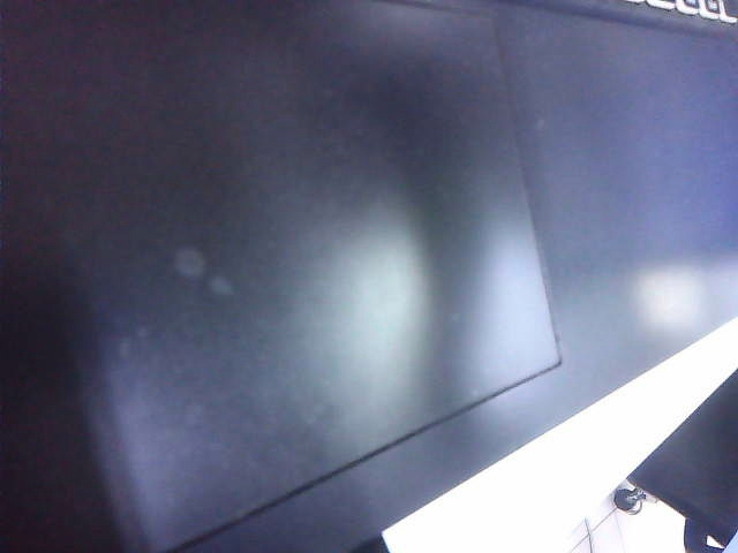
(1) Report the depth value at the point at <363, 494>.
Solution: The camera is 7.4 cm from the point at <363, 494>.
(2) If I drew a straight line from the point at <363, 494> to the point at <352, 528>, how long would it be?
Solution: Straight line: 0.5 cm.
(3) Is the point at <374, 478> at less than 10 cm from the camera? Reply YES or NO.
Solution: YES
